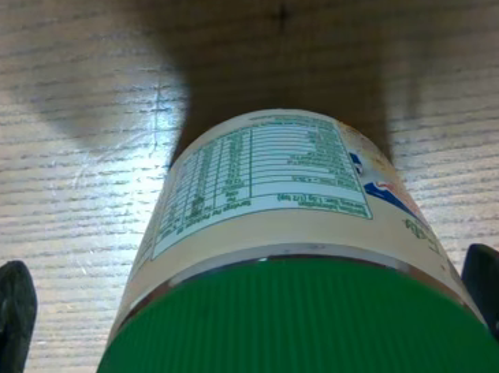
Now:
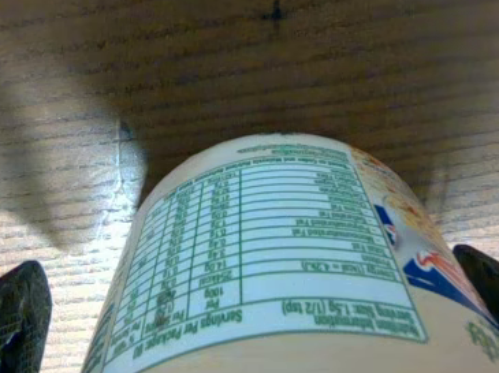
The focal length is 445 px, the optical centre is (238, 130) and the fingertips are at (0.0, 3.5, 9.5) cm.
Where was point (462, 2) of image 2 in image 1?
[421, 11]
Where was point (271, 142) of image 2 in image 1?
[275, 113]
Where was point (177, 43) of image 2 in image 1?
[207, 34]
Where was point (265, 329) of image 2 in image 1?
[265, 208]
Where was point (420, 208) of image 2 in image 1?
[385, 164]
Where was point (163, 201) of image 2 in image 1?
[192, 155]
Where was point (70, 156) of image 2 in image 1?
[116, 121]
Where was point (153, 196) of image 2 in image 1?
[184, 154]
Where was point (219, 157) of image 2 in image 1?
[236, 124]
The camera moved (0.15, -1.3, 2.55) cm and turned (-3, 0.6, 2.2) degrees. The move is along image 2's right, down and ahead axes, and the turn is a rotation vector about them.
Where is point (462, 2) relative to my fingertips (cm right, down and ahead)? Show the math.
Same point in image 1: (421, 11)
Lens distortion: small
Without the rotation = (421, 11) rotated by (3, -0.6, -2.2) degrees = (413, -21)
Disparity in x = 413 - 462 = -49 px
Pixels from centre = 413 - 238 = 175 px
Depth = (focal length × move right - pixels from centre × move ahead) / disparity = (445 × 0.15 - 175 × 2.55) / (-49) = (66.75 - 446.25) / (-49) = -379.5 / (-49) = 7.7 cm
Right of the camera = (x - centre x) × depth / focal length = (462 - 238) × 7.7 / 445 = 3.9 cm
Down from the camera = (y - centre y) × depth / focal length = (2 - 130) × 7.7 / 445 = -2.2 cm
Offset = (right, down, depth) - fingertips = (3.9, -2.2, 7.7) - (0.0, 3.5, 9.5) = (3.9, -5.7, -1.8) cm
Between the fingers? no
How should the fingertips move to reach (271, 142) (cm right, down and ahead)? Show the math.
Same point in image 1: (275, 113)
Lens distortion: small
Without the rotation = (275, 113) rotated by (3, -0.6, -2.2) degrees = (269, 88)
Disparity in y = 88 - 142 = -54 px
Pixels from centre = 88 - 130 = -42 px
Depth = (focal length × move down - pixels from centre × move ahead) / disparity = (445 × (-1.3) - (-42) × 2.55) / (-54) = (-578.5 - (-107.1)) / (-54) = -471.4 / (-54) = 8.7 cm
Right of the camera = (x - centre x) × depth / focal length = (271 - 238) × 8.7 / 445 = 0.6 cm
Down from the camera = (y - centre y) × depth / focal length = (142 - 130) × 8.7 / 445 = 0.2 cm
Offset = (right, down, depth) - fingertips = (0.6, 0.2, 8.7) - (0.0, 3.5, 9.5) = (0.6, -3.3, -0.8) cm
Between the fingers? no
